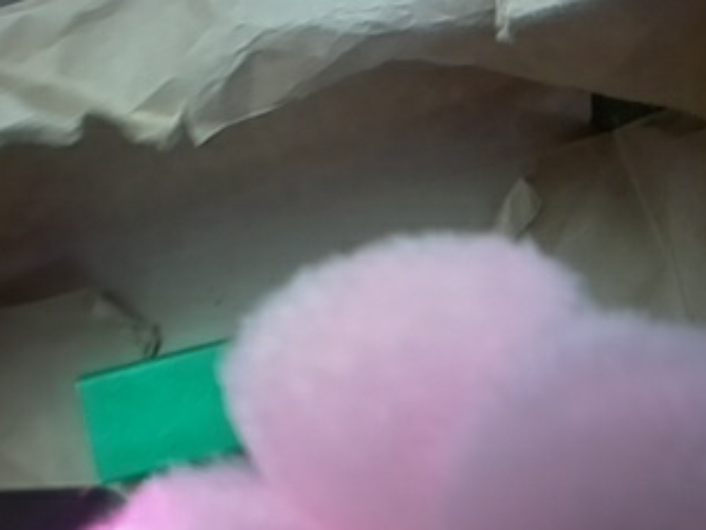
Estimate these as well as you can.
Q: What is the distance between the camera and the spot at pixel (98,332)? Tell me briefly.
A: 21.1 centimetres or so.
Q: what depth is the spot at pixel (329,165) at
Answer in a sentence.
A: The spot at pixel (329,165) sits about 21.9 centimetres away.
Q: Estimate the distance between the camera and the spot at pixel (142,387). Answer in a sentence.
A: It's roughly 19.1 centimetres from the lens.
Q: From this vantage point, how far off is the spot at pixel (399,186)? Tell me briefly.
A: Around 21.9 centimetres.
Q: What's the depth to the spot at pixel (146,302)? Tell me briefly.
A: Depth: 21.2 centimetres.
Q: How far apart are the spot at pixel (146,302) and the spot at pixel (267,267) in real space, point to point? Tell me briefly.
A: Looks like 3.5 centimetres.
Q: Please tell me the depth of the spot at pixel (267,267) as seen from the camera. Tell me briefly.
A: About 21.4 centimetres.
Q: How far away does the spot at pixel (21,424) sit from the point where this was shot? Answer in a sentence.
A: I'd estimate 20.6 centimetres.
